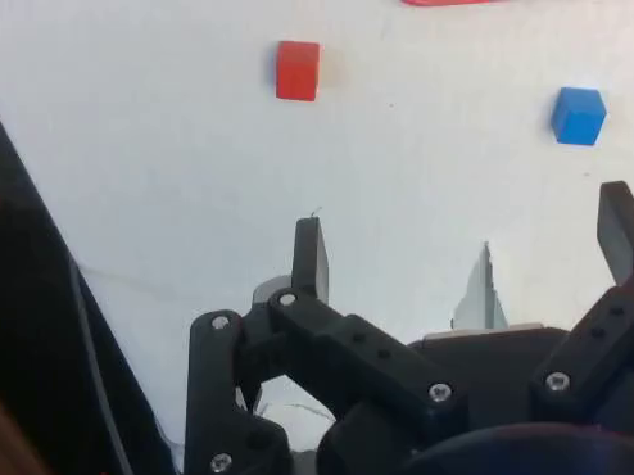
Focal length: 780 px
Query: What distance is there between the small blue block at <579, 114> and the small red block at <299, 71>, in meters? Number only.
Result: 0.204
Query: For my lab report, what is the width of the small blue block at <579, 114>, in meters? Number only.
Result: 0.043
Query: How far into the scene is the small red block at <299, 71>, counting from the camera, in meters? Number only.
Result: 0.548
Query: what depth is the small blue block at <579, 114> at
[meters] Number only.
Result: 0.568
